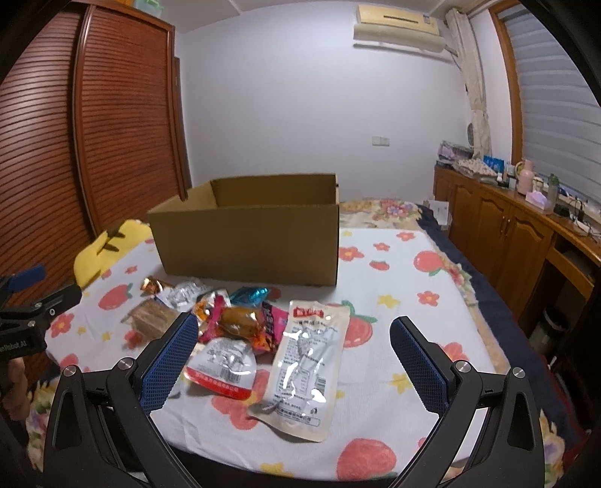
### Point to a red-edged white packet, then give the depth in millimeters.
<224, 360>, 197 millimeters

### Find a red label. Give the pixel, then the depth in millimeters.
<308, 312>, 272 millimeters

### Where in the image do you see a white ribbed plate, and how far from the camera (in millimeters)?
No white ribbed plate in this image.

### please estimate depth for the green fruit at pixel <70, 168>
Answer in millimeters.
Can't see any green fruit.

